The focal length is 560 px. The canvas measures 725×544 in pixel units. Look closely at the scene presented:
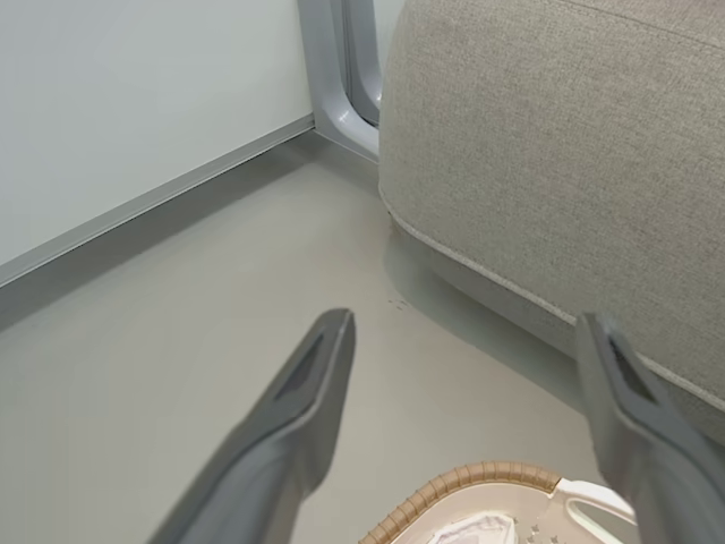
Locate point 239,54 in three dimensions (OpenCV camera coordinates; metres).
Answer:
(-0.120, -0.217, 0.592)

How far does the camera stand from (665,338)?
35.1 cm

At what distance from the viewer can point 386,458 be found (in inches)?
17.32

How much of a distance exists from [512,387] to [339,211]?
0.300 metres

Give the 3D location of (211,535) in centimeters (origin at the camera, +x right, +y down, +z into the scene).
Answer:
(-1.8, 3.2, 6.9)

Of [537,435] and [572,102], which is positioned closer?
[572,102]

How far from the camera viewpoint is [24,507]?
42.6 centimetres

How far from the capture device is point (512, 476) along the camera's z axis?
0.941 ft

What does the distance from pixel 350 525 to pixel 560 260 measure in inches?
9.70

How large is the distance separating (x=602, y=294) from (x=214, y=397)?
0.326 meters

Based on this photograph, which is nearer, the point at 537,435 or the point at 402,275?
the point at 537,435

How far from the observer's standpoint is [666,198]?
1.011ft

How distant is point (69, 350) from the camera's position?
0.525 meters

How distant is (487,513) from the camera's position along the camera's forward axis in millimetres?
300

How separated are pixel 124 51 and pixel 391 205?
260 mm

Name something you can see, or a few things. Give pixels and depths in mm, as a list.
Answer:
- basket (425,499): 285 mm

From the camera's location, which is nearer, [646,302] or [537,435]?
[646,302]

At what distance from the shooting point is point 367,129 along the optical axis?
0.697 metres
